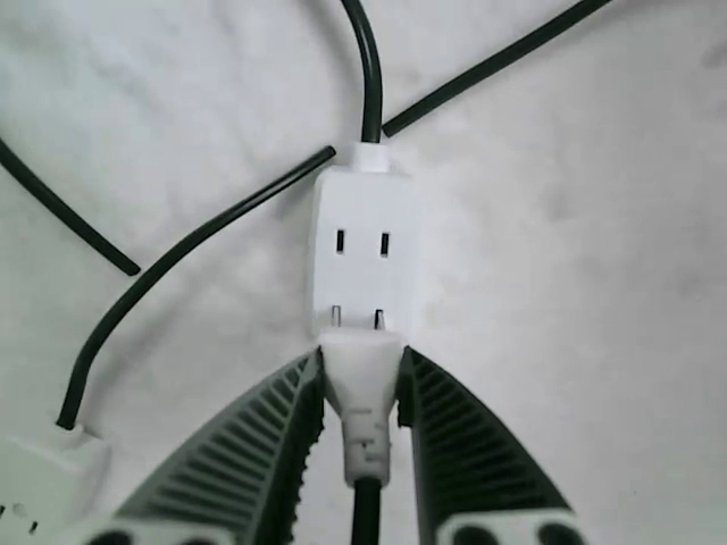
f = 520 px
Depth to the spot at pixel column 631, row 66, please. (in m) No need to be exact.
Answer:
Close to 0.13 m.
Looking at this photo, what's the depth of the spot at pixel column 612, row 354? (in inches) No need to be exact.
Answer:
The camera is 7 in from the spot at pixel column 612, row 354.
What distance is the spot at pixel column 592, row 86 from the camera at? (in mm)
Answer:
It's 136 mm away.
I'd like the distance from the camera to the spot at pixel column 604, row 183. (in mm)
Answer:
About 147 mm from the camera.
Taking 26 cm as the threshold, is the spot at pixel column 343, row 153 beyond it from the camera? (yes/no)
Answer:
No.
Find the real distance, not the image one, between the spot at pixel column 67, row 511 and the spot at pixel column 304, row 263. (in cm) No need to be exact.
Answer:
roughly 13 cm
